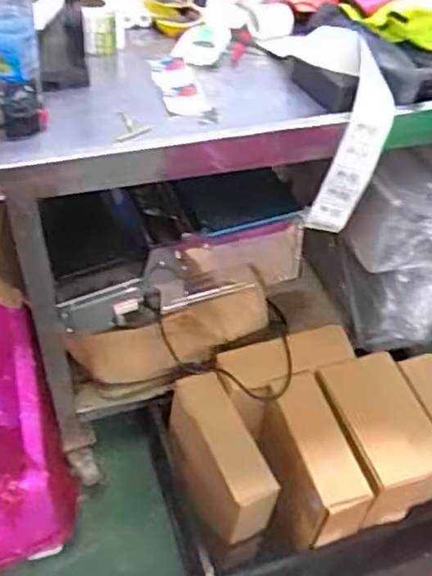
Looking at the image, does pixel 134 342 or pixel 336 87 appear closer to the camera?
pixel 336 87

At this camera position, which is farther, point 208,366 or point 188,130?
point 208,366

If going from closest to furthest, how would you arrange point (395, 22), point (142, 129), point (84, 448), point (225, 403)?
point (142, 129) < point (395, 22) < point (225, 403) < point (84, 448)

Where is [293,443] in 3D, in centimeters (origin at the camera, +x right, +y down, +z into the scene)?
(13.4, 26.8, 110.9)

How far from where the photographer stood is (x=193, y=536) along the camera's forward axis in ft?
4.062

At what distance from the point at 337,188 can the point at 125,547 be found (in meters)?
0.814

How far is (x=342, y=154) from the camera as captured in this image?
0.972 m

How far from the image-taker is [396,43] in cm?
104.5

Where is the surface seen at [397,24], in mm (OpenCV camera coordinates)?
(286, -416, 1022)

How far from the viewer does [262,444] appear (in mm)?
1151

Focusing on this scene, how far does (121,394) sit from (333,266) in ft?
1.837

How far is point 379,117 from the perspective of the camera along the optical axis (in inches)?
37.31

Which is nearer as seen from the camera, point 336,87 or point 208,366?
point 336,87

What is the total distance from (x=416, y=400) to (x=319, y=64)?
0.634m

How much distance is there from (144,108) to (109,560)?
0.865 m

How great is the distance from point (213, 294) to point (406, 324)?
0.417m

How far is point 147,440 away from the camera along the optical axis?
56.82 inches

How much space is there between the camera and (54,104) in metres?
0.940

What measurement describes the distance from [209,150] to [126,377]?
52.4cm

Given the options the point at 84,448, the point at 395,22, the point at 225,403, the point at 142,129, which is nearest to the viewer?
the point at 142,129

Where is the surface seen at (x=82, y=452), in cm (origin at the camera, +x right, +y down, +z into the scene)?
(-27.3, 33.7, 131.7)

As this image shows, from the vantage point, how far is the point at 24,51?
86.2 cm

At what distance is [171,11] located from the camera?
1127 mm
